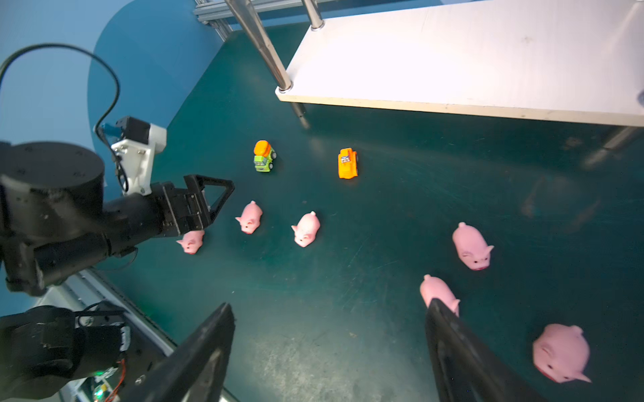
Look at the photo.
With the gripper as reference, the corner pig near (x=191, y=242) sits to the left.
Relative to my fingers, the small pink plastic pig near (x=560, y=349) is on my right.
The small pink plastic pig near (x=560, y=349) lies ahead of the gripper tips, along the gripper axis, by 2.2 inches.
Along the tool axis, the corner pig near (x=191, y=242) sits beyond the tool tip by 10.0 inches.
In the gripper's camera frame, the direction toward the small pink plastic pig near (x=560, y=349) is down.
